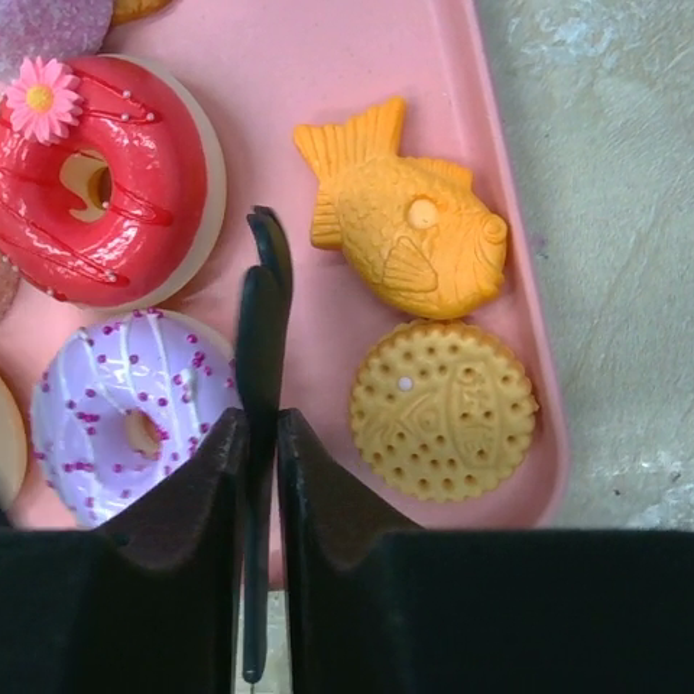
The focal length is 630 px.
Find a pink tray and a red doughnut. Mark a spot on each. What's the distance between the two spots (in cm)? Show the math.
Pink tray: at (284, 64), depth ≈ 16.5 cm
Red doughnut: at (139, 198), depth ≈ 15.4 cm
Gap in the image plane ≈ 5.2 cm
Depth gap = 16.5 - 15.4 = 1.1 cm
Total distance = √(gap in the image plane² + depth gap²) = √(5.2² + 1.1²) = 5.3 cm
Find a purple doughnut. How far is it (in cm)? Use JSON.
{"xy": [139, 365], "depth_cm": 16.0}
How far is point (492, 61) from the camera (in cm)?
15.3
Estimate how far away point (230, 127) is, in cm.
17.2
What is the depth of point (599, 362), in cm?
15.9
